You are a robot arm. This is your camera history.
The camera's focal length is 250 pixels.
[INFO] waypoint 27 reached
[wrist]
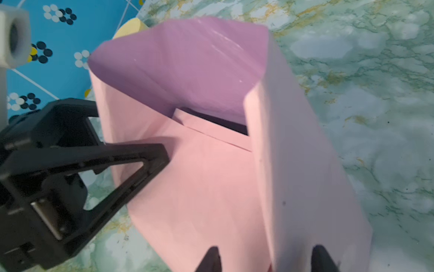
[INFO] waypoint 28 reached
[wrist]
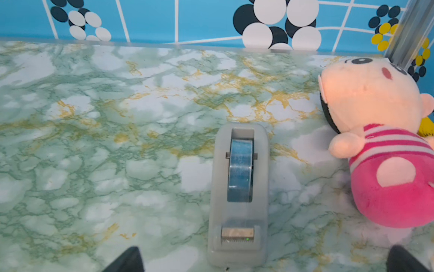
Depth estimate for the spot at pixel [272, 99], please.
339 mm
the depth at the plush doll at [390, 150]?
200 mm
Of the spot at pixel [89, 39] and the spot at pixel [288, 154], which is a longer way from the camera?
The spot at pixel [89, 39]
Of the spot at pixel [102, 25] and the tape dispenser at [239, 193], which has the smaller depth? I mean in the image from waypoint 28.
The tape dispenser at [239, 193]
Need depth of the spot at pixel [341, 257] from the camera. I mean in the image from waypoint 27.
130 mm
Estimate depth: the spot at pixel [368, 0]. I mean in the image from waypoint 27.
278 mm
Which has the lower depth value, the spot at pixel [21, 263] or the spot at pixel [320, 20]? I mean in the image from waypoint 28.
The spot at pixel [21, 263]
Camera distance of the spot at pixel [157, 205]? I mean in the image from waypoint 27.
178 mm
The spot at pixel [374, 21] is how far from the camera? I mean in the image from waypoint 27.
263 mm
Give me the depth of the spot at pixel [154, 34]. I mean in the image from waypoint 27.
137 mm
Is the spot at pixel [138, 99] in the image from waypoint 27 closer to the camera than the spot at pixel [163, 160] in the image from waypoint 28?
Yes
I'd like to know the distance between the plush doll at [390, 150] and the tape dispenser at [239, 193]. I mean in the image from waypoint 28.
139 mm
